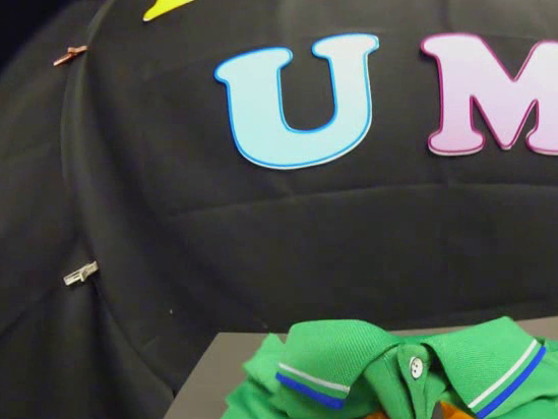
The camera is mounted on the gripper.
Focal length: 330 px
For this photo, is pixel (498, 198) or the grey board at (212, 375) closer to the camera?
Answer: The grey board at (212, 375)
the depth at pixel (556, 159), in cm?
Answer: Roughly 52.5 centimetres
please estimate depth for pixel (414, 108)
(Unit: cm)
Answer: Roughly 59.5 centimetres
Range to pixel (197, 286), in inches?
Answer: Roughly 32.8 inches
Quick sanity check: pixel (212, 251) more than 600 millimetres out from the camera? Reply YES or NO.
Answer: YES
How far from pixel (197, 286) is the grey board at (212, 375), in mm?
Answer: Roughly 590 millimetres
